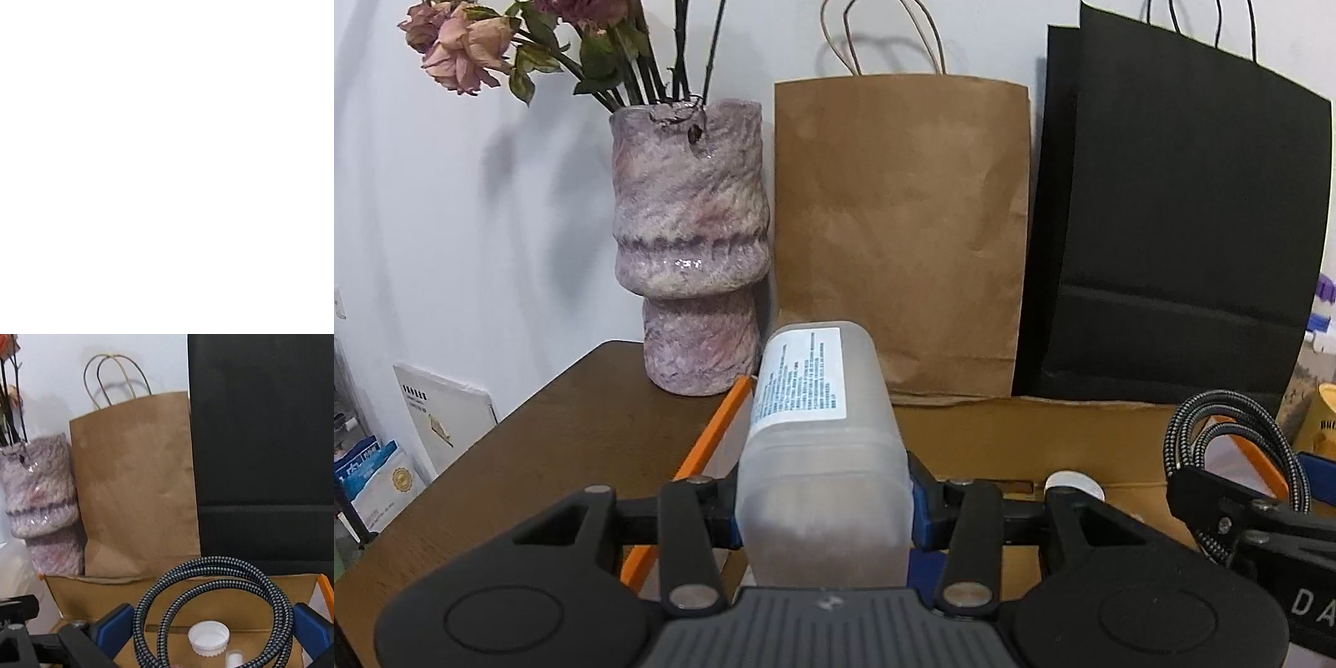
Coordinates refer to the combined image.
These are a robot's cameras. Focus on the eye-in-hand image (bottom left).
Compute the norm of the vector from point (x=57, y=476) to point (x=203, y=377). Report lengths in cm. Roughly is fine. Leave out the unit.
26
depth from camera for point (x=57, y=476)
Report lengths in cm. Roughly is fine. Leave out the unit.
43
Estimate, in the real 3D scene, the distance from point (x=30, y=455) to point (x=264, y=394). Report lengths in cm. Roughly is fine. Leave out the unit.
33
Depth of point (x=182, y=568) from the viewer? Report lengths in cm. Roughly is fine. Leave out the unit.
16
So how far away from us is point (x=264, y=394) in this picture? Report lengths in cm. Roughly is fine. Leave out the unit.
27
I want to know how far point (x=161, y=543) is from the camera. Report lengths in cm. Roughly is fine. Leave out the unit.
39
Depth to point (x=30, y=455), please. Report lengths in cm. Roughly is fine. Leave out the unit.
40
